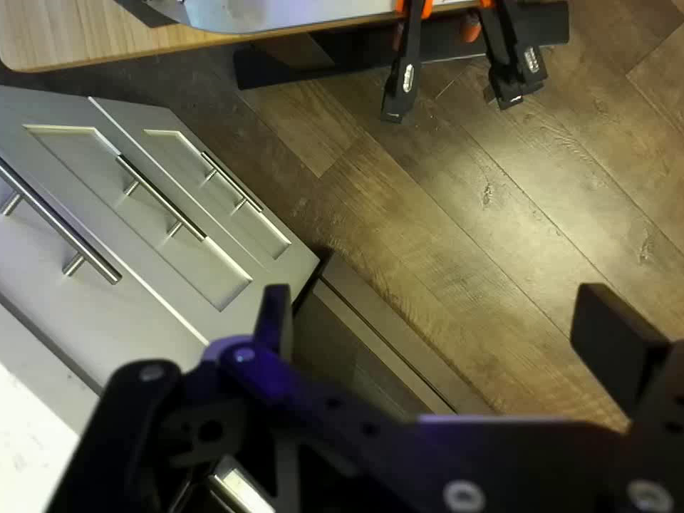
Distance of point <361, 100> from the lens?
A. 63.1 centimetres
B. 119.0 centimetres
B.
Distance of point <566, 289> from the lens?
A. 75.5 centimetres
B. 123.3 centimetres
B.
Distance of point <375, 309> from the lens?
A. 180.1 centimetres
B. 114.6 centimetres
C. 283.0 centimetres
B.
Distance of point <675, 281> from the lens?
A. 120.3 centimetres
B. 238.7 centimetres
A.
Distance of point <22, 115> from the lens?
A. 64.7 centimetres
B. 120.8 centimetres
A.
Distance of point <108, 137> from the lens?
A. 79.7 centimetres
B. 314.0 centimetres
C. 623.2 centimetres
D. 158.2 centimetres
A.
